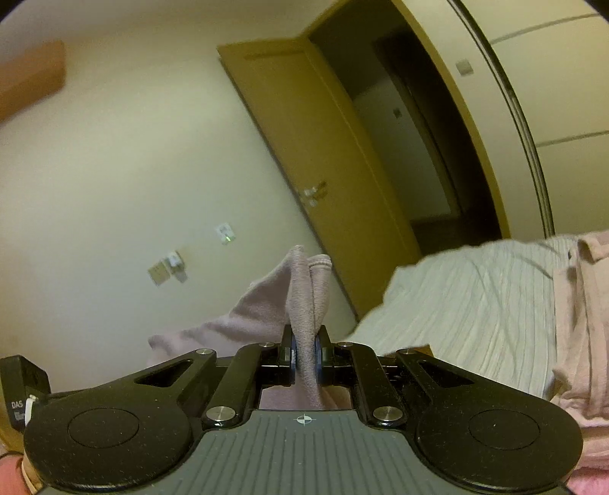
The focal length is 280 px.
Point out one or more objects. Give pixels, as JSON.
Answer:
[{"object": "lilac cloth", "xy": [304, 293]}, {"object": "pink garment", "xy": [582, 316]}]

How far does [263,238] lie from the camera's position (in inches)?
66.62

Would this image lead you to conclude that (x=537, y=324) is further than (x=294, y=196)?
No

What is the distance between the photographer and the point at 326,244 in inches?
72.41

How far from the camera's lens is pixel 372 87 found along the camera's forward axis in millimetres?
2811

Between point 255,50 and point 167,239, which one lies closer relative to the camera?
point 167,239

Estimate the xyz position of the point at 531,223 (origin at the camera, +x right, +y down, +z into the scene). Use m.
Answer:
(1.480, -0.239, 1.367)

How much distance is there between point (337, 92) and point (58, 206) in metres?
2.15

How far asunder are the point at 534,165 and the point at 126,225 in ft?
7.54

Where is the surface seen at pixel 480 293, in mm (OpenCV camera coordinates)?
(483, 87, 651)

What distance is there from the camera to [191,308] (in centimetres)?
139.6

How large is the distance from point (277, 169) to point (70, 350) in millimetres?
1631

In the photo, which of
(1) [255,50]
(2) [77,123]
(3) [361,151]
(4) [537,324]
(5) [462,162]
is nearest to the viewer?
(4) [537,324]

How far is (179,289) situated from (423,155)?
112.89 inches

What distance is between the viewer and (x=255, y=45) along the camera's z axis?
5.366 feet

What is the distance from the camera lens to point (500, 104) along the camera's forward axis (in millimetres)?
1170

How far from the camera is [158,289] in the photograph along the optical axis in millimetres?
1303

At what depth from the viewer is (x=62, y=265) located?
101.9cm
